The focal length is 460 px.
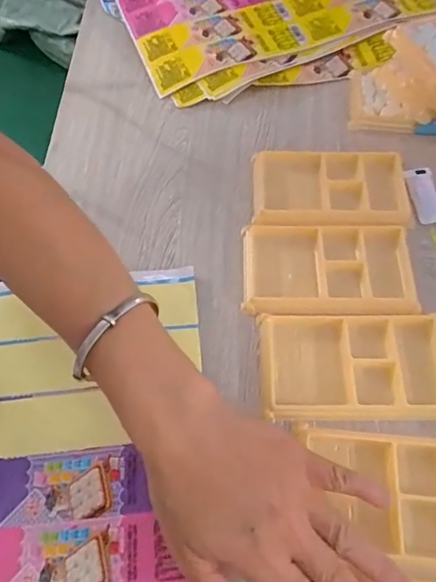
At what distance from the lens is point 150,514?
11.51 inches

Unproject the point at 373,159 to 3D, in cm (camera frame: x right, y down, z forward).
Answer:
(14.5, -12.3, 42.0)

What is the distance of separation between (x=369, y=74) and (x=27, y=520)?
489 mm

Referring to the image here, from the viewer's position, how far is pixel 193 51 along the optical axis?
18.68 inches

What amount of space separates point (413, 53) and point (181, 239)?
287 mm

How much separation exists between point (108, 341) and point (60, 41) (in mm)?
1438

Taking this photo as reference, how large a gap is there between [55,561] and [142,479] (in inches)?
2.59

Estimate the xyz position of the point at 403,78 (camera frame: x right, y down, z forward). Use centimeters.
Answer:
(18.3, -21.0, 44.2)

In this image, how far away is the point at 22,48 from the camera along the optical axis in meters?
1.564

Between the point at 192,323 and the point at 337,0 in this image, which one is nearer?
the point at 192,323

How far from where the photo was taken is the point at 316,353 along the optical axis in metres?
0.342

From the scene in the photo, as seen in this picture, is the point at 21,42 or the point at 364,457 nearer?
the point at 364,457

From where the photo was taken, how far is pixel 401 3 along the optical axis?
525 millimetres

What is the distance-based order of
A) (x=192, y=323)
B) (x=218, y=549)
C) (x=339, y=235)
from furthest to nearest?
(x=339, y=235) → (x=192, y=323) → (x=218, y=549)

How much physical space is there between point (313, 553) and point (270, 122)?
1.221 feet

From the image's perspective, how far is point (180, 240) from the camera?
390 millimetres

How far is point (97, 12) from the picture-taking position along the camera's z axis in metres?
0.528

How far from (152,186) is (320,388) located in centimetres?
22.5

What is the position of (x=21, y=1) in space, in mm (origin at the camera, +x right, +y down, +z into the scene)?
(-647, -958, 1492)

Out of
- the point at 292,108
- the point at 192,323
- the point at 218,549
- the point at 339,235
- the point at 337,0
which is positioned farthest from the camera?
the point at 337,0

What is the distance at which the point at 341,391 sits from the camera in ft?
1.067

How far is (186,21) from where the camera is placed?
1.626ft
